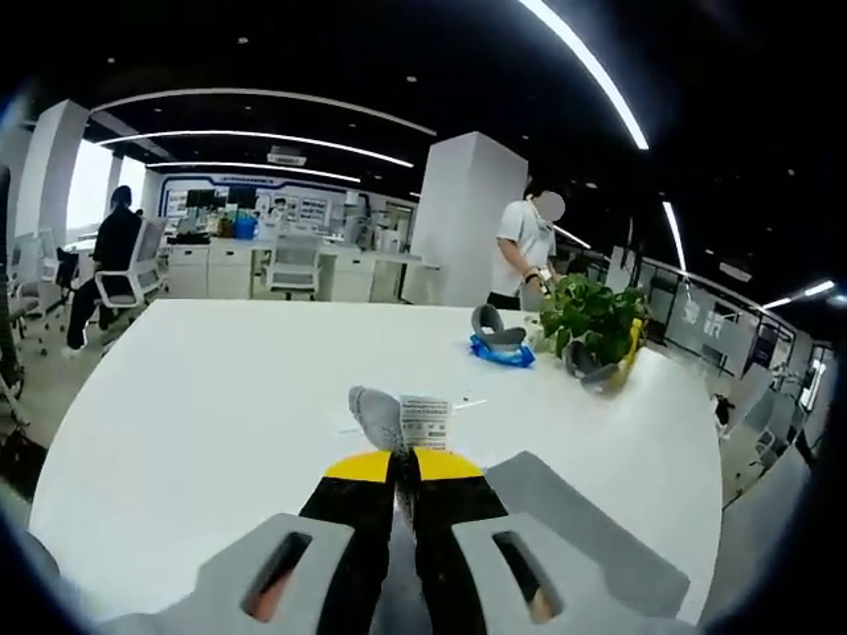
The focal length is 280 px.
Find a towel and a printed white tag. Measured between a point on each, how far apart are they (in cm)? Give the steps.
Towel: pixel (380, 417), depth ≈ 12.5 cm
Printed white tag: pixel (425, 421), depth ≈ 12.3 cm
Offset in the image plane ≈ 2.1 cm
Depth offset = 12.5 − 12.3 = 0.2 cm
Distance = √(offset in the image plane² + depth offset²) = √(2.1² + 0.2²) = 2.1 cm
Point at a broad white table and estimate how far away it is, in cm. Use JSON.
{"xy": [199, 423], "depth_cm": 27.0}
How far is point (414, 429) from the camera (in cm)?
12.0
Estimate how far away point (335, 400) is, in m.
0.417
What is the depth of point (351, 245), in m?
3.225
